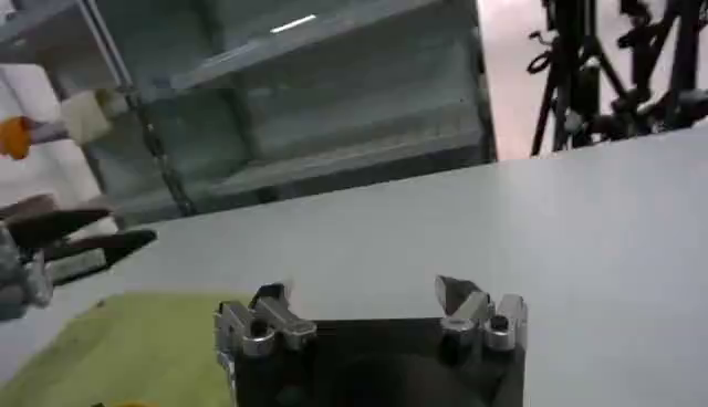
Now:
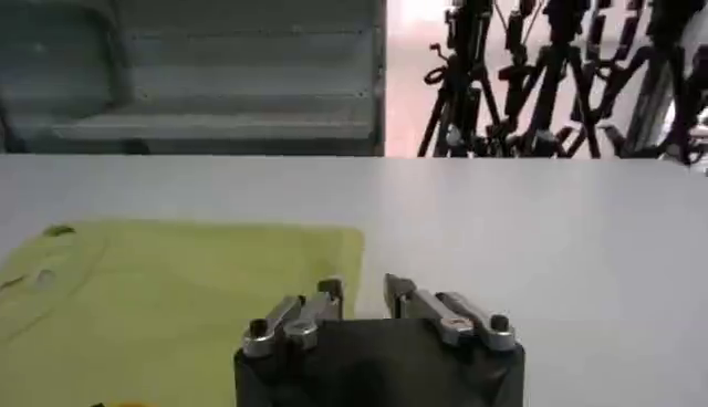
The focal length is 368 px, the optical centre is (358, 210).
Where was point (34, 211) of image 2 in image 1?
[231, 257]
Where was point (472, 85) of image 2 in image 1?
[586, 63]
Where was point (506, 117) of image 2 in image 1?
[633, 87]
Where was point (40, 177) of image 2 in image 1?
[224, 230]
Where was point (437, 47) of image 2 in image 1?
[537, 34]
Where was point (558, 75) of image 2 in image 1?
[696, 24]
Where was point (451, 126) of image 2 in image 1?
[569, 111]
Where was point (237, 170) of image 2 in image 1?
[375, 198]
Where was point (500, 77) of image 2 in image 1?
[620, 46]
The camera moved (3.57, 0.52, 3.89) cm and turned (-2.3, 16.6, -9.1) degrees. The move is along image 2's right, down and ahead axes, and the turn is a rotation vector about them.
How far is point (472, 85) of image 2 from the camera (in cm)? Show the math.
In image 1: (586, 63)
Lens distortion: small
With the camera's turn undone = (586, 63) rotated by (2.3, -16.6, 9.1) degrees = (478, 92)
Parallax in y = 92 - 85 = 7 px, too small to triangulate
Estimated depth ≈ 94.5 cm
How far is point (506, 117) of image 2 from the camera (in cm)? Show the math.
In image 1: (633, 87)
Lens distortion: small
With the camera's turn undone = (633, 87) rotated by (2.3, -16.6, 9.1) degrees = (509, 122)
Parallax in y = 122 - 117 = 5 px, too small to triangulate
Estimated depth ≈ 109.9 cm
